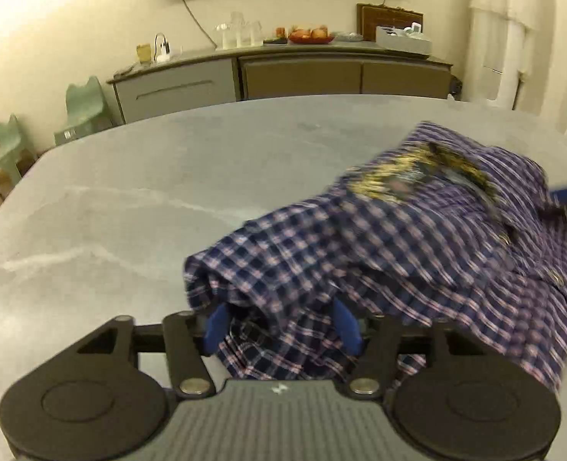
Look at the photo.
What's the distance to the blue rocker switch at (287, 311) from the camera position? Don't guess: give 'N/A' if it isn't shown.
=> N/A
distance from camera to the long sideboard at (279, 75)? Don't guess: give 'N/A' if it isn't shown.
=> 45.4 in
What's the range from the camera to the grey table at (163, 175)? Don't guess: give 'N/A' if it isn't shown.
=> 11.3 in
